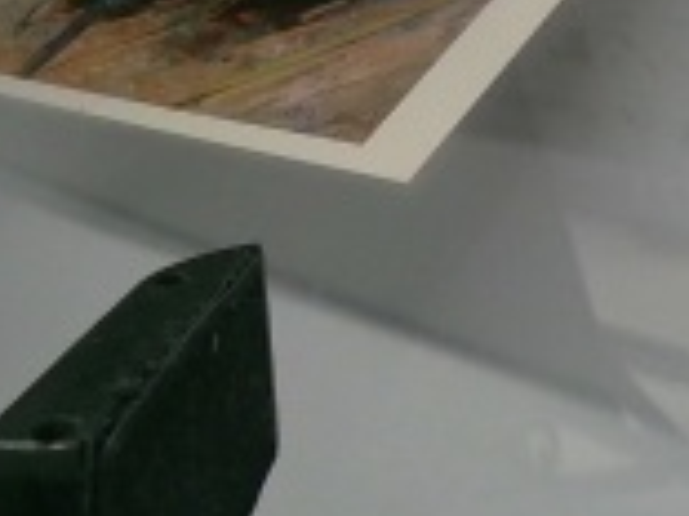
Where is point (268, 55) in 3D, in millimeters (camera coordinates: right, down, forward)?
(-12, -35, 171)

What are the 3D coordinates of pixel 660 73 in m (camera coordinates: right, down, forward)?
(0.062, -0.036, 0.182)

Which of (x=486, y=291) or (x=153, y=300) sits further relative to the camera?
(x=486, y=291)

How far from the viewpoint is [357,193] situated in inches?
8.51

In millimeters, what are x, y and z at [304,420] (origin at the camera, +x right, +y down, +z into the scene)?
(-7, 31, 193)

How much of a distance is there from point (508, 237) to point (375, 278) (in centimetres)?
3.1

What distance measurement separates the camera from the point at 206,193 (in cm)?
24.9

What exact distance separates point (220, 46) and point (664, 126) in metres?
0.083

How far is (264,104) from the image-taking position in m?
0.160

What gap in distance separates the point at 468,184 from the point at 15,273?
141 mm

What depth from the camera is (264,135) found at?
0.154m

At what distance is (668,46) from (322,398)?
0.320ft

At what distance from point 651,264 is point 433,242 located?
1.92 inches

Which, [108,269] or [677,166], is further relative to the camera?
[108,269]

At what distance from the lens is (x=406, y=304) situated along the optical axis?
0.629 feet

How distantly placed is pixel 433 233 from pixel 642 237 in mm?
46

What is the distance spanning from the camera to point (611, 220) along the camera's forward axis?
17.2 centimetres

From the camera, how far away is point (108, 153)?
0.934 ft

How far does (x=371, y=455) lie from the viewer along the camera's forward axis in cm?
17.9

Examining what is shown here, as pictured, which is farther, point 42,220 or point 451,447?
point 42,220

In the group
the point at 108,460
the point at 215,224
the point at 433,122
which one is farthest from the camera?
the point at 215,224

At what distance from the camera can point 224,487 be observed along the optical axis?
0.086m

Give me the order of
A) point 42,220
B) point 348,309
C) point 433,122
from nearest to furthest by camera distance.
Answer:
point 433,122, point 348,309, point 42,220
